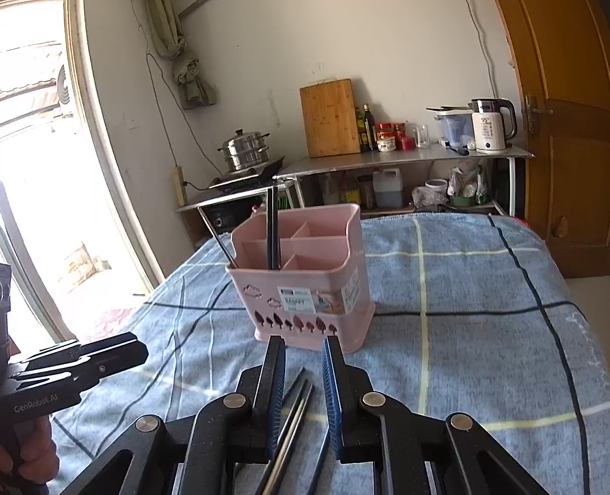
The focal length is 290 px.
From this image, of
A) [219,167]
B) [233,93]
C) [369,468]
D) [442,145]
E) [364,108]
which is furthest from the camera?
[219,167]

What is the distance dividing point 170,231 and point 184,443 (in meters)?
1.62

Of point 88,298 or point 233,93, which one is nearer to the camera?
point 233,93

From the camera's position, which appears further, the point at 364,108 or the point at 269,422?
the point at 364,108

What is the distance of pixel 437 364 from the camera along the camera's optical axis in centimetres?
24.8

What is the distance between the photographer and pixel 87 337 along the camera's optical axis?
1767 millimetres

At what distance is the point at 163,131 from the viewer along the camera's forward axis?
1.43 metres

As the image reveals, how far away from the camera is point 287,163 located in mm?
1740

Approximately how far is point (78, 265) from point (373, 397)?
171.27 inches

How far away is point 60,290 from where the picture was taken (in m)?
2.73

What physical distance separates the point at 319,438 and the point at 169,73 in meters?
1.96

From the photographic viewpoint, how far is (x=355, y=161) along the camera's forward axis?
127.9 centimetres

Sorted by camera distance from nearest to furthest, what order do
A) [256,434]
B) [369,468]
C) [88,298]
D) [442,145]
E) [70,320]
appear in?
[256,434] < [369,468] < [442,145] < [70,320] < [88,298]

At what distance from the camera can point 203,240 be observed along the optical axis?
167.2cm

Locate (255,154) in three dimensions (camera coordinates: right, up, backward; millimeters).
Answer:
(-262, 506, -1473)

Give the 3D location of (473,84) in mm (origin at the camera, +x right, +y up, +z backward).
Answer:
(915, 920, -1182)

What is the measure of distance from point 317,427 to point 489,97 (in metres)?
1.72

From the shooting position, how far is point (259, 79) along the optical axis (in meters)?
1.54

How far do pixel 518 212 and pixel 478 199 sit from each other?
251 millimetres

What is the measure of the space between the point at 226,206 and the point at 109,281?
2243mm

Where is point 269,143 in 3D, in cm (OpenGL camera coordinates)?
(-22.0, 66.6, -172.5)

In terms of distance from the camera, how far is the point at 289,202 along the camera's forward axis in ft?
4.42

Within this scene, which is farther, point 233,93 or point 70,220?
point 70,220
